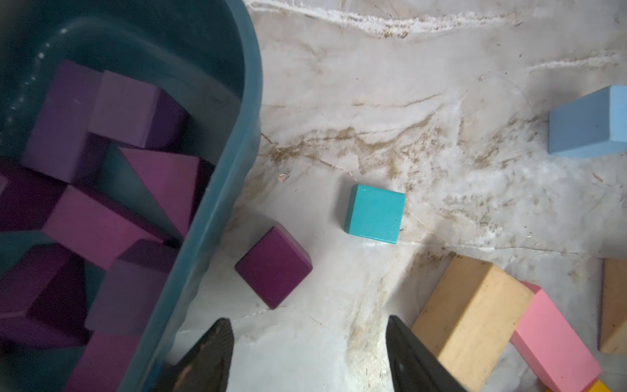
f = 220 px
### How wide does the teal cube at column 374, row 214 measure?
3.2cm.

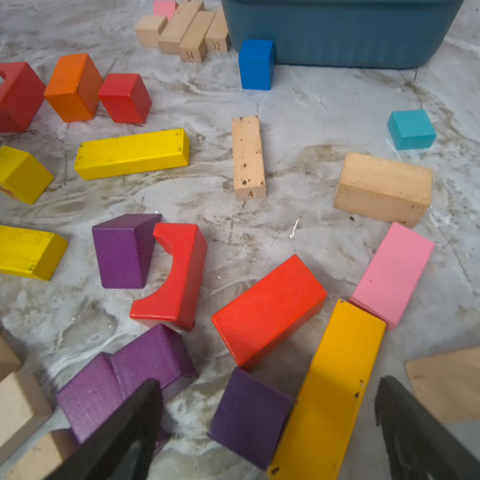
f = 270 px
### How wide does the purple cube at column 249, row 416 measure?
3.1cm.

